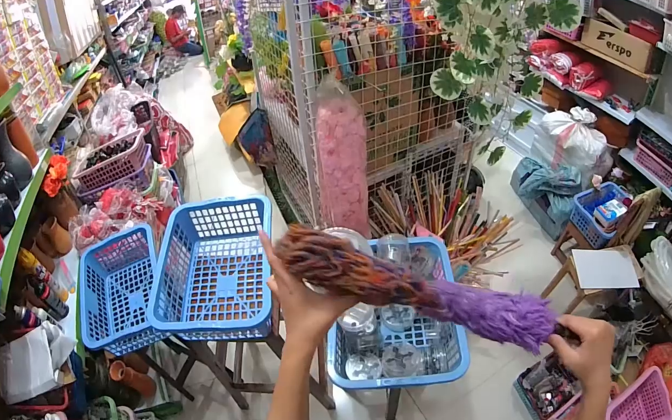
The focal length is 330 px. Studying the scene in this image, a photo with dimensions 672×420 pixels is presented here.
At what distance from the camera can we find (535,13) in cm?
51.9

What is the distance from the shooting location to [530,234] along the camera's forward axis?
1707 millimetres

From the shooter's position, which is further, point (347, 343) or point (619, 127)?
point (619, 127)

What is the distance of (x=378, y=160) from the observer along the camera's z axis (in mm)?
1224

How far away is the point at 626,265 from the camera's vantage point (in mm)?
1081

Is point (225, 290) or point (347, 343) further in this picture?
point (225, 290)

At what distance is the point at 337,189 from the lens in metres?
1.029

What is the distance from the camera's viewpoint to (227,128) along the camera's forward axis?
2398 millimetres

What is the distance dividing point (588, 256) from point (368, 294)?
1326mm

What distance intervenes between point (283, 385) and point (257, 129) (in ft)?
5.229

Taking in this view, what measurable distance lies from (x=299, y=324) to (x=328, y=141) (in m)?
0.647

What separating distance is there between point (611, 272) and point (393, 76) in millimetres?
1268

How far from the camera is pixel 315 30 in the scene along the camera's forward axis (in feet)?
2.783

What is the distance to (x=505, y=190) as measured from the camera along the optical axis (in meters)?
2.033

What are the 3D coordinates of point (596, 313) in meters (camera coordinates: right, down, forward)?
(1.266, 0.549, 1.203)

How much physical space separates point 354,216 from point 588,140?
5.129 feet

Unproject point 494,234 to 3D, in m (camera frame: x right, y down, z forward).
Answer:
(0.569, 0.097, 1.105)

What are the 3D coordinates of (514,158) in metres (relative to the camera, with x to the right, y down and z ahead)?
(1.301, -0.356, 2.153)

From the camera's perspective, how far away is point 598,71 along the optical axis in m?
1.648

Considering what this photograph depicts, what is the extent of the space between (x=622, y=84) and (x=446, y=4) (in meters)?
2.083

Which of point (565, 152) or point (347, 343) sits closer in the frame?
point (347, 343)

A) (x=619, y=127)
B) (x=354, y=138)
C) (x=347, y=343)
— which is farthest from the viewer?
(x=619, y=127)

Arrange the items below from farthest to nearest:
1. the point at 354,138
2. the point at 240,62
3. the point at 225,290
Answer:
the point at 240,62, the point at 354,138, the point at 225,290
